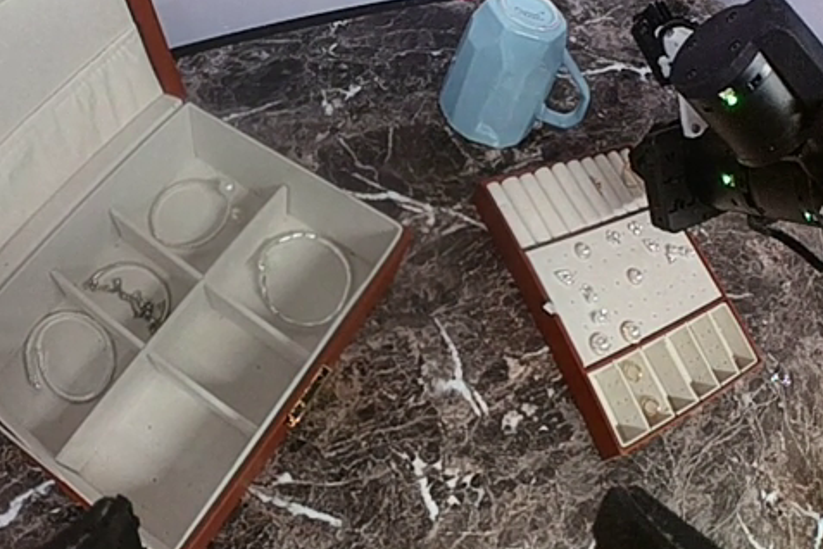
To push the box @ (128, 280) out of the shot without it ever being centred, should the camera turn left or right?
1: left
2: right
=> 2
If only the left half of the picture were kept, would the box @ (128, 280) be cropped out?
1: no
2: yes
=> 1
